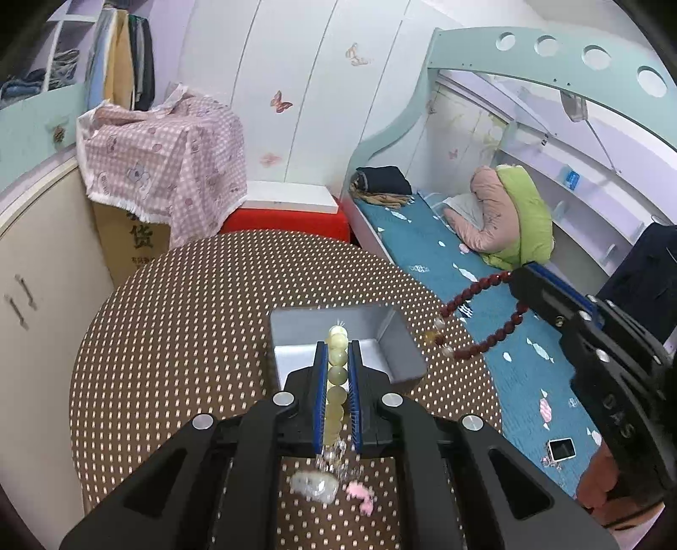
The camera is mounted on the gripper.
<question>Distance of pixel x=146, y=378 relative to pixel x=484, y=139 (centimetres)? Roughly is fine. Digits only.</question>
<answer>225</answer>
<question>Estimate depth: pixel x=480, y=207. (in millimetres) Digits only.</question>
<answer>1366</answer>
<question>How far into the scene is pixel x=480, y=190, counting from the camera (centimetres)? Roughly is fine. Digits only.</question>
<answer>135</answer>
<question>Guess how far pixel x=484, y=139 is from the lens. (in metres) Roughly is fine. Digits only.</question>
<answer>1.56</answer>
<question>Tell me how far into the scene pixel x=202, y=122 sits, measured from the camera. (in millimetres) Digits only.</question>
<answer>688</answer>
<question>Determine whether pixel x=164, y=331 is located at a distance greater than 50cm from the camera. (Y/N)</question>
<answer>N</answer>
